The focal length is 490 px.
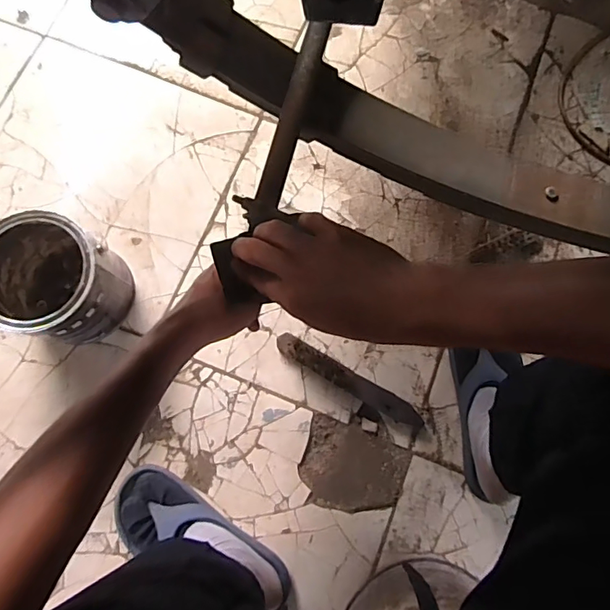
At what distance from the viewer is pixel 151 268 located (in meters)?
0.754

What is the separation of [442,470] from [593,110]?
2.105ft

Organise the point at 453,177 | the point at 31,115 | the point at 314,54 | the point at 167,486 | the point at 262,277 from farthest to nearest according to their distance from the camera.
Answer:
1. the point at 31,115
2. the point at 167,486
3. the point at 453,177
4. the point at 314,54
5. the point at 262,277

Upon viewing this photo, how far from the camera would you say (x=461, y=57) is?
2.692 ft

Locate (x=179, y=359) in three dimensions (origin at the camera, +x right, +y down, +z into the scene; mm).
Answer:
(-101, 43, 399)

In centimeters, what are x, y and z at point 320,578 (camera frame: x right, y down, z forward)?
(2.0, 34.8, 64.9)

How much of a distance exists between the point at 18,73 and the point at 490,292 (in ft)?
2.849

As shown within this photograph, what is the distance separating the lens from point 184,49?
0.411m

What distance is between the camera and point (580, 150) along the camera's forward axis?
79.0 cm

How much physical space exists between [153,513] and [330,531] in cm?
22.8

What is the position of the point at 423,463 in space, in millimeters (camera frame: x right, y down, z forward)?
(162, 216, 683)

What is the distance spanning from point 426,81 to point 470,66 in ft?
0.279

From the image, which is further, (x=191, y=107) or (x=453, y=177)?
(x=191, y=107)

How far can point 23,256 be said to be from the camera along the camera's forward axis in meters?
0.671

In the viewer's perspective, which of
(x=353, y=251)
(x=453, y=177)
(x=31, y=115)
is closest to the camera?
(x=353, y=251)

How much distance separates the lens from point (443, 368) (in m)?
0.713

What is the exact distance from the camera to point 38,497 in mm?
276

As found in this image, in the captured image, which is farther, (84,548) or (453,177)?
(84,548)

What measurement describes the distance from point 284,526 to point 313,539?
0.136 feet

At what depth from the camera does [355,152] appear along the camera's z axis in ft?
1.603

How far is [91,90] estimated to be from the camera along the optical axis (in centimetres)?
80.7

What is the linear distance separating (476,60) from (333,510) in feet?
2.492

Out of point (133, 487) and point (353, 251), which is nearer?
point (353, 251)
